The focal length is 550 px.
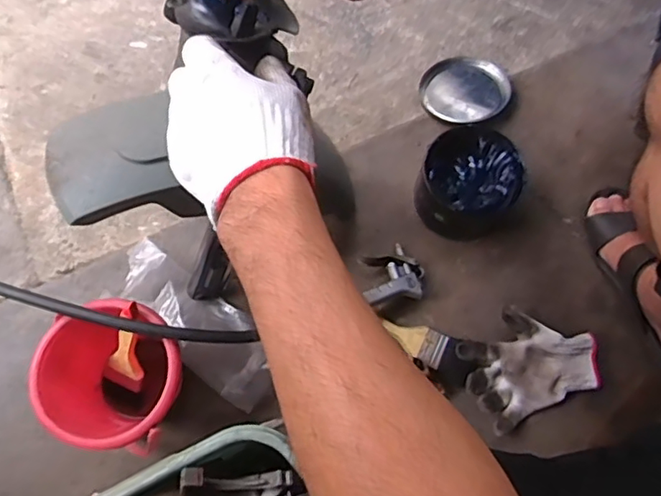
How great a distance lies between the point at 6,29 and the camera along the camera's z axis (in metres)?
0.938

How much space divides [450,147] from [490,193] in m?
0.078

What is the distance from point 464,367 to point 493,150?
0.278 m

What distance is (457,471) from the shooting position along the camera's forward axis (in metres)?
0.209

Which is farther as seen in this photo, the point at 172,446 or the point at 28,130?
the point at 28,130

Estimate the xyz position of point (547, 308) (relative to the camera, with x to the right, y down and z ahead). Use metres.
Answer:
(0.287, 0.080, 0.730)

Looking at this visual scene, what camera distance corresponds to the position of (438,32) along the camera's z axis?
0.870 meters

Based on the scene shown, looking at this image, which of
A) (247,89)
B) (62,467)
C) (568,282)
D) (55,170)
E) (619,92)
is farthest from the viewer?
(619,92)

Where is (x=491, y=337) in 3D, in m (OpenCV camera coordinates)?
(0.207, 0.115, 0.710)

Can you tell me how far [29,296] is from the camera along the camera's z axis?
0.571 m

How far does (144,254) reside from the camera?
70.3 centimetres

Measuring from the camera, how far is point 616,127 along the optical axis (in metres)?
0.800

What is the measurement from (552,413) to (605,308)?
160 millimetres

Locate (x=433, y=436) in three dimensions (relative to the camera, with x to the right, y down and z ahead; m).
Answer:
(0.040, 0.074, 0.217)

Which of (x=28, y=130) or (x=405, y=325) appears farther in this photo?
(x=28, y=130)

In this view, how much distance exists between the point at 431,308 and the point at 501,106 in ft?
1.061

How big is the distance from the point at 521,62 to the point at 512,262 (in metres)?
0.330

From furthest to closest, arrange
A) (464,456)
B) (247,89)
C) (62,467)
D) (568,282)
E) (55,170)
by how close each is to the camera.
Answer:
(568,282)
(62,467)
(55,170)
(247,89)
(464,456)

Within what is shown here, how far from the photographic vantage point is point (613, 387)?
2.285 ft

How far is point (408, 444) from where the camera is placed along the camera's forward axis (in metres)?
0.212

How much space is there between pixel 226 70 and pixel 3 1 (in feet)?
2.936

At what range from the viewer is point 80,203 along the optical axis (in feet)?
1.659

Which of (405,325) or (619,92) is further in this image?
(619,92)
